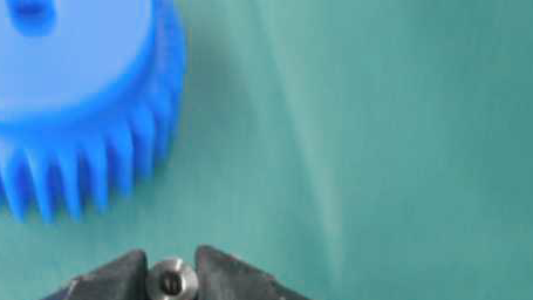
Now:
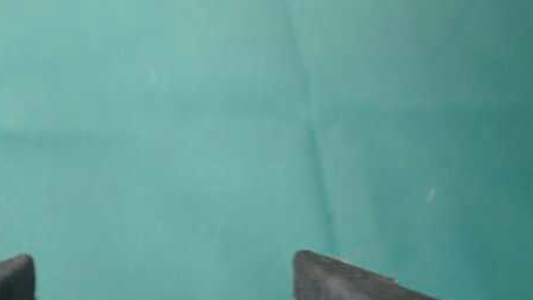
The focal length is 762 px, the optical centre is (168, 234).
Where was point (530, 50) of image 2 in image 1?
out of view
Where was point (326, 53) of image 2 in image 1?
out of view
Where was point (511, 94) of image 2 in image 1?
out of view
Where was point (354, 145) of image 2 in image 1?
out of view
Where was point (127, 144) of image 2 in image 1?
out of view
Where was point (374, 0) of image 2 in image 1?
out of view
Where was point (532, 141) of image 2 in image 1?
out of view
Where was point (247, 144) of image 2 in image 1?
out of view
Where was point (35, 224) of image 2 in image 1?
out of view
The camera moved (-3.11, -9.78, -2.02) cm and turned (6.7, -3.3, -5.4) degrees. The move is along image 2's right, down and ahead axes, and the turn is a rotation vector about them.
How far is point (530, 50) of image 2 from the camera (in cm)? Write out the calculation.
Match in image 1: out of view, so can't triangulate
Depth: about 33.2 cm
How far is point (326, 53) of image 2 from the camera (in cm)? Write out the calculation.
Match in image 1: out of view, so can't triangulate
Depth: about 33.0 cm
